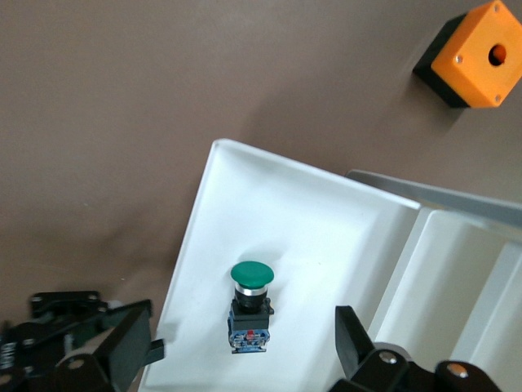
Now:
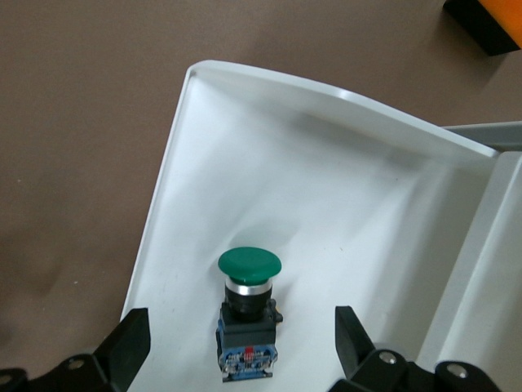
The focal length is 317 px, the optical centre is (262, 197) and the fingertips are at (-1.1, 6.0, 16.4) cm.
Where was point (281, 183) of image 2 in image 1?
[277, 217]
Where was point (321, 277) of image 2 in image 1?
[304, 283]
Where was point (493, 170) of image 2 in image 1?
[417, 217]
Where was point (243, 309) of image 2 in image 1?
[247, 304]
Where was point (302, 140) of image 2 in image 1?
[293, 188]
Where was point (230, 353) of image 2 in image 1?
[237, 334]
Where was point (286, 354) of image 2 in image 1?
[276, 337]
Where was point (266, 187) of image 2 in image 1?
[266, 220]
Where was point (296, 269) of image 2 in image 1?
[286, 277]
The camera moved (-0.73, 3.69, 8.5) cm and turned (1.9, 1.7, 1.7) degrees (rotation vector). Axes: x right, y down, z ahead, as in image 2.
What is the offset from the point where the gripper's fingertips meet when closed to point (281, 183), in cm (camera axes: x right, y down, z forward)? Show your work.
Match in image 1: (277, 217)
Lens distortion: small
Corrected for the turn = (277, 217) rotated by (-1.9, -1.7, -1.7) degrees = (268, 227)
Parallax in y = 227 - 183 = 44 px
Pixels from centre = 227 - 197 = 30 px
Depth = (focal length * move down - pixels from centre * move ahead) / parallax = (317 * 3.69 - 30 * 8.5) / 44 = (1169.73 - 255) / 44 = 914.73 / 44 = 20.8 cm
Right of the camera = (x - centre x) * depth / focal length = (281 - 262) * 20.8 / 317 = 1.2 cm
Down from the camera = (y - centre y) * depth / focal length = (183 - 197) * 20.8 / 317 = -0.9 cm
Offset = (right, down, depth) - fingertips = (1.2, -0.9, 20.8) - (-1.1, 6.0, 16.4) = (2.3, -6.9, 4.4) cm
Is that point where the fingertips would close? no
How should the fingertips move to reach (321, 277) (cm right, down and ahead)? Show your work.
Match in image 1: (304, 283)
Lens distortion: small
Corrected for the turn = (304, 283) rotated by (-1.9, -1.7, -1.7) degrees = (298, 293)
Parallax in x = 298 - 321 = -23 px
Pixels from centre = 298 - 262 = 36 px
Depth = (focal length * move right - pixels from centre * move ahead) / parallax = (317 * (-0.73) - 36 * 8.5) / (-23) = (-231.41 - 306) / (-23) = -537.41 / (-23) = 23.4 cm
Right of the camera = (x - centre x) * depth / focal length = (321 - 262) * 23.4 / 317 = 4.4 cm
Down from the camera = (y - centre y) * depth / focal length = (277 - 197) * 23.4 / 317 = 5.9 cm
Offset = (right, down, depth) - fingertips = (4.4, 5.9, 23.4) - (-1.1, 6.0, 16.4) = (5.5, -0.1, 7.0) cm
Is that point where the fingertips would close? no
